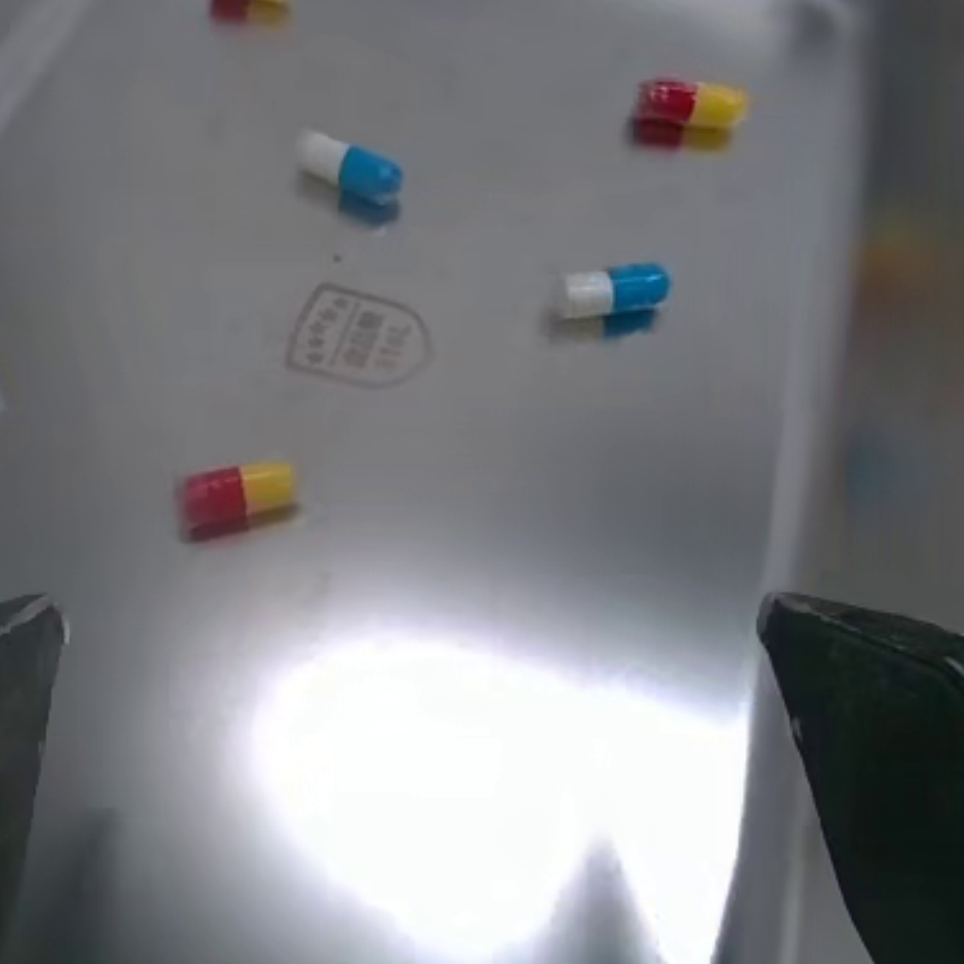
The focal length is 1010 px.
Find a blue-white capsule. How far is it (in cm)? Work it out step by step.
Position in the image: (621, 288)
Edge pixels: (556, 300), (670, 281)
Apparent size = √((670 − 556)² + (300 − 281)²) = 116 px
Actual size ≈ 2.0 cm
Depth = focal length × actual size ÷ apparent size = 1010 × 2.0 ÷ 116 = 17.4 cm
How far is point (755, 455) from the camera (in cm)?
16.0
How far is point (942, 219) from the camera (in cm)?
16.3
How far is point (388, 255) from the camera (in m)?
0.184
